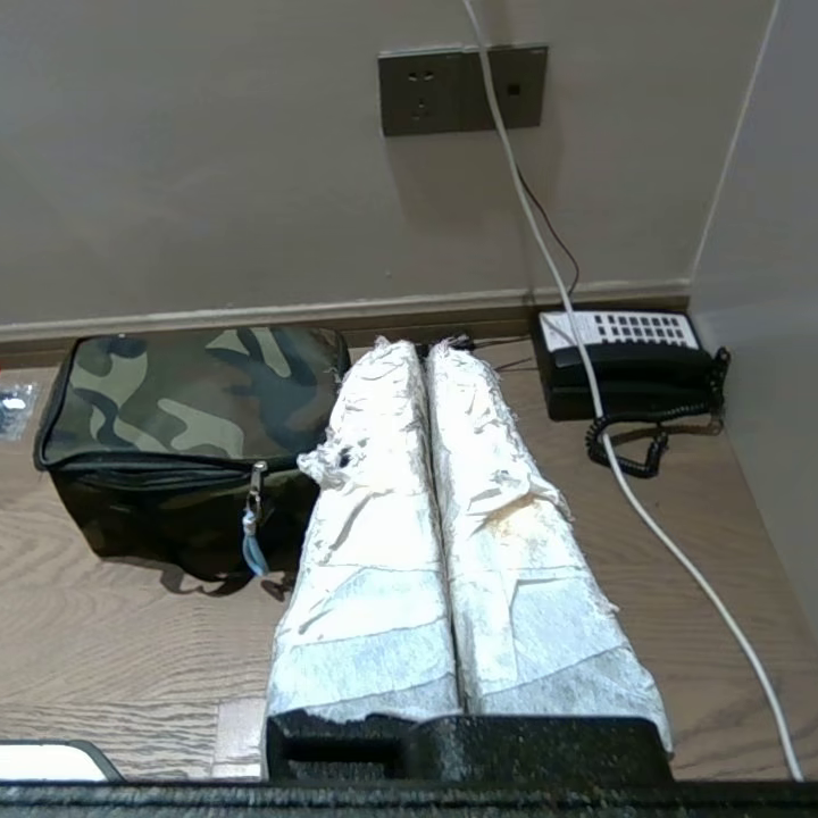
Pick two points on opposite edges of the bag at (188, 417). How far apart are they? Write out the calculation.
True size ≈ 25.8 cm
Opposite edges: (155, 559), (209, 330)
Size in the image = √((209 - 155)² + (559 - 330)²) = 235 px
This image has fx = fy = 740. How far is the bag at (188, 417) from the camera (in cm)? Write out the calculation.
Distance = focal length · true size / size in the image = 740 · 25.8 / 235 = 81.2 cm
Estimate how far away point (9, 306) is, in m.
1.00
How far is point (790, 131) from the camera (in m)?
0.70
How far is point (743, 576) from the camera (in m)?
0.77
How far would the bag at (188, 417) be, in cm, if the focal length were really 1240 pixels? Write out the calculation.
Distance = focal length · true size / size in the image = 1240 · 25.8 / 235 = 136.1 cm
